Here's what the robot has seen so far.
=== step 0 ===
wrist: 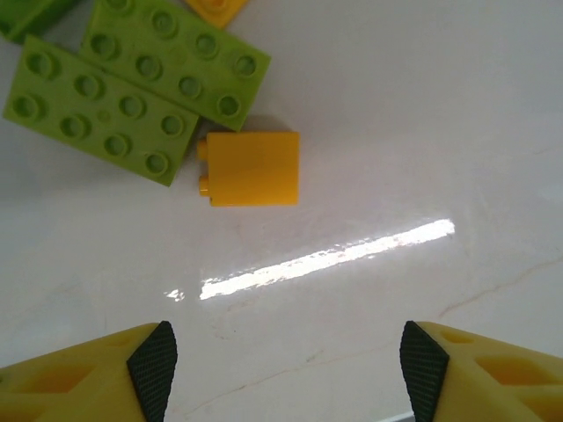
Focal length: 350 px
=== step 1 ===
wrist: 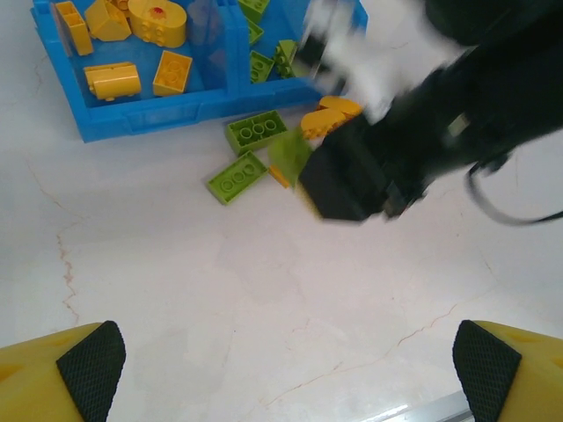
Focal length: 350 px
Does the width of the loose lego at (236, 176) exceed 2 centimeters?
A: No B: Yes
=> B
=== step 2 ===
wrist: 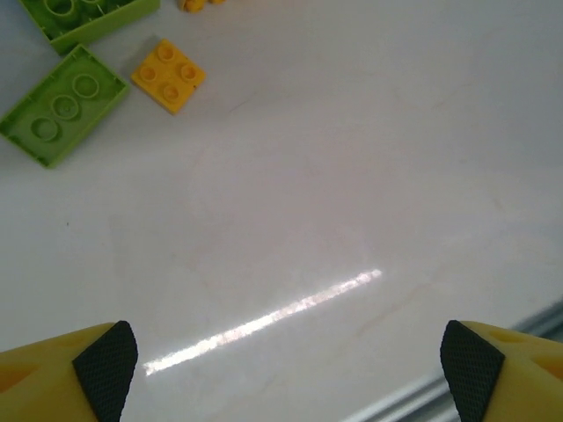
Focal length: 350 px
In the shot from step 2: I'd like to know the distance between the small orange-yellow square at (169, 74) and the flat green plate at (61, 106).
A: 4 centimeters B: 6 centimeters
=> B
